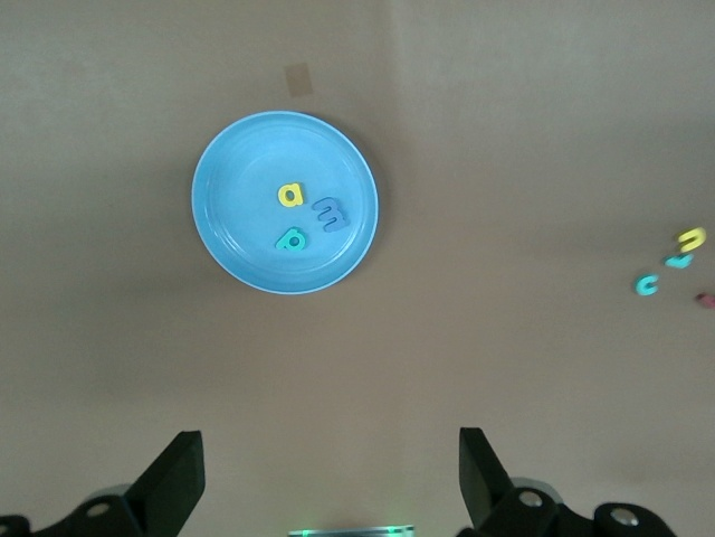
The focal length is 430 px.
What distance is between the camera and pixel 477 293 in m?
0.524

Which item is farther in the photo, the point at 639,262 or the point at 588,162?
the point at 639,262

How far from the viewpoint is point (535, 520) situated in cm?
9.6

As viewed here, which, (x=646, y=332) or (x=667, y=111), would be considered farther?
(x=646, y=332)

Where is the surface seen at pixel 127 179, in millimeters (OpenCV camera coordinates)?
(-256, -103, 472)

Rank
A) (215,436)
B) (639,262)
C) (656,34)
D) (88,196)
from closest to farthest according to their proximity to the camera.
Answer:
(656,34), (88,196), (639,262), (215,436)

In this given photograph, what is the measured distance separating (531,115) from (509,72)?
50 millimetres

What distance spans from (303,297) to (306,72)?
0.249m

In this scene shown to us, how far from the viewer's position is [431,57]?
0.429 meters

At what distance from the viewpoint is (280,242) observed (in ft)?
1.605

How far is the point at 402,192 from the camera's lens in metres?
0.479

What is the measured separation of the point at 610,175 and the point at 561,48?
0.475 feet

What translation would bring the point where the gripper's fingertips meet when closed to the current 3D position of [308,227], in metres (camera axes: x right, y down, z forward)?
(-0.048, -0.114, 0.325)

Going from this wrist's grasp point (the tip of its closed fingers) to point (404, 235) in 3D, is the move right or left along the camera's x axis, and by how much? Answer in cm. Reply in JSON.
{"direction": "right", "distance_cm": 6.1}

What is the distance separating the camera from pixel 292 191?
0.472 metres

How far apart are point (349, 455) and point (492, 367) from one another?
9.39 inches

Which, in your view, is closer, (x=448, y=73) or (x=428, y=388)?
(x=448, y=73)

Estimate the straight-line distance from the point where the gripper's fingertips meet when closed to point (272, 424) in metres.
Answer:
0.468

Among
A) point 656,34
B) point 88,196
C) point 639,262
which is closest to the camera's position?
point 656,34

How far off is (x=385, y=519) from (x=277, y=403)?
0.266 meters

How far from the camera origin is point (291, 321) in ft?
1.762

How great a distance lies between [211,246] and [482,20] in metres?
0.360

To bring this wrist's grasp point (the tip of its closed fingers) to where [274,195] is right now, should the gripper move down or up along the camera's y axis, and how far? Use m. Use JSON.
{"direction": "up", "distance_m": 0.148}

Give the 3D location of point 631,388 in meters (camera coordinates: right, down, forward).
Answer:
(0.363, 0.154, 0.575)

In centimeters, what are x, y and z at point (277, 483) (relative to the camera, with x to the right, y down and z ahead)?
(-12.3, 31.0, 63.5)

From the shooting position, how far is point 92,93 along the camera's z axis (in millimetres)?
440

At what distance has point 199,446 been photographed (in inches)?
5.88
